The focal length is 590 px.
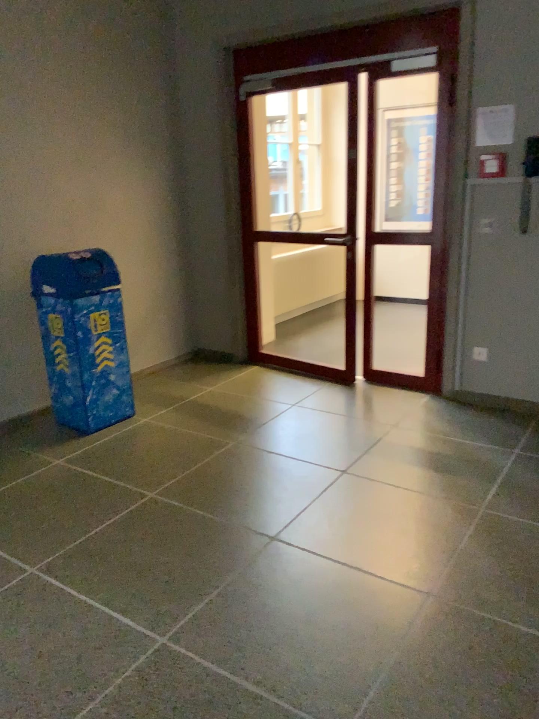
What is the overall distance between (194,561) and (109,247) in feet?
8.66

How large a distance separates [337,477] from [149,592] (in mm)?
1158

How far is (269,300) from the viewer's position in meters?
4.97

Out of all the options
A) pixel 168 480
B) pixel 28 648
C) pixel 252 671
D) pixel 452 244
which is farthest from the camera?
pixel 452 244

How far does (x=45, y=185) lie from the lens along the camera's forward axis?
3795 mm

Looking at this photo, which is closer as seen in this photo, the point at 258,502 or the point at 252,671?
the point at 252,671

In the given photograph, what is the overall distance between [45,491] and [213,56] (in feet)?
11.0

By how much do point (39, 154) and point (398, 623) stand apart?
3.34 metres

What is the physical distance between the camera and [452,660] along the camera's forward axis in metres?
1.86

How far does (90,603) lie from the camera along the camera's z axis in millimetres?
2174

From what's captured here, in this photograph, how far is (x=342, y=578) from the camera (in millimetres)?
2260

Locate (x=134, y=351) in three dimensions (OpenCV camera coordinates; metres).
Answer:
(-1.04, 0.00, 4.62)

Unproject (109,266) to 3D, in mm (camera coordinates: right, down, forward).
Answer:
(-983, -525, 3672)

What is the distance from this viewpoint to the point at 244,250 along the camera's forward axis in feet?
15.6

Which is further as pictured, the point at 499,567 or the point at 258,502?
the point at 258,502

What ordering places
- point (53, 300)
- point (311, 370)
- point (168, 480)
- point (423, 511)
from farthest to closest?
1. point (311, 370)
2. point (53, 300)
3. point (168, 480)
4. point (423, 511)

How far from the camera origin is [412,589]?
2.19m

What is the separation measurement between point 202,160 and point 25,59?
151 centimetres

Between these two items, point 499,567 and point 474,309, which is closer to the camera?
point 499,567

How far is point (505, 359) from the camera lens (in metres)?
3.76

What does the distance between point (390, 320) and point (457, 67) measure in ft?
6.12

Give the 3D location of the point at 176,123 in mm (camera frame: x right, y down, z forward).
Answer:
(-718, -1790, 4660)

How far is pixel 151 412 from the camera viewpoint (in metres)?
3.96
